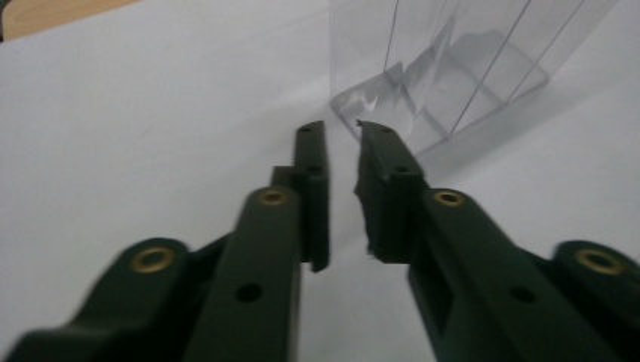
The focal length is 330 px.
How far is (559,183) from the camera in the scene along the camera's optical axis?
0.165 meters

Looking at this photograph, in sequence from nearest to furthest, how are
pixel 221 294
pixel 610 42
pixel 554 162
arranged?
pixel 221 294
pixel 554 162
pixel 610 42

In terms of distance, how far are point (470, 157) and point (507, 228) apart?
0.133ft

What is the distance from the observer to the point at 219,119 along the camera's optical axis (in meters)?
0.187

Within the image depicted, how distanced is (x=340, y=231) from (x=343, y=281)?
2.3 centimetres

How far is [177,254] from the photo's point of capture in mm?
65

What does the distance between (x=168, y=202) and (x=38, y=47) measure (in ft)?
0.525

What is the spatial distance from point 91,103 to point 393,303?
0.203m

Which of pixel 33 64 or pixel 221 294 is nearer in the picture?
pixel 221 294

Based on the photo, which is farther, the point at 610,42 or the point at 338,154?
the point at 610,42

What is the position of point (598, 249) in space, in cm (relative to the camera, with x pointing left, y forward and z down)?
(-5.6, 6.6, 1.4)

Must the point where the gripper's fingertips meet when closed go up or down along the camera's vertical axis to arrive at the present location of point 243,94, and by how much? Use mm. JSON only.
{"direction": "up", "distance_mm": 47}

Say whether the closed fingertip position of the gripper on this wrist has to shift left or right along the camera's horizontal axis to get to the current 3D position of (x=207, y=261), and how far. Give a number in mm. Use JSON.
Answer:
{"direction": "left", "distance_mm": 29}

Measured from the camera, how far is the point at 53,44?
0.719 ft

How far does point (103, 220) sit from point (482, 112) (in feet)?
0.685

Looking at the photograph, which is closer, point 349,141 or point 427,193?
point 427,193

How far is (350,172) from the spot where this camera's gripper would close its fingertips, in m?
0.063

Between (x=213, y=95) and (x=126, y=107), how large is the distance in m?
0.052

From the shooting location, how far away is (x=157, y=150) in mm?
178

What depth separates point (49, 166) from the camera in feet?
0.572

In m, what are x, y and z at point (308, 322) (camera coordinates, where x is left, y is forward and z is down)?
(0.005, 0.138, 0.059)

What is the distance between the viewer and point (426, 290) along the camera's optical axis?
7.8 centimetres

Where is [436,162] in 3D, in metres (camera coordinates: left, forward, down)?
(-0.061, 0.172, -0.010)

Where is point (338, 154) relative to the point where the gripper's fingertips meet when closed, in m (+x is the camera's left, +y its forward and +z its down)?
(-0.005, 0.068, -0.010)

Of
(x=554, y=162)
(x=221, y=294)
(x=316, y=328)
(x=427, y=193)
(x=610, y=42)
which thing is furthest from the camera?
(x=610, y=42)

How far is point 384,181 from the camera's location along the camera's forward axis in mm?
86

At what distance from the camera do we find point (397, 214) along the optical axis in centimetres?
8.8
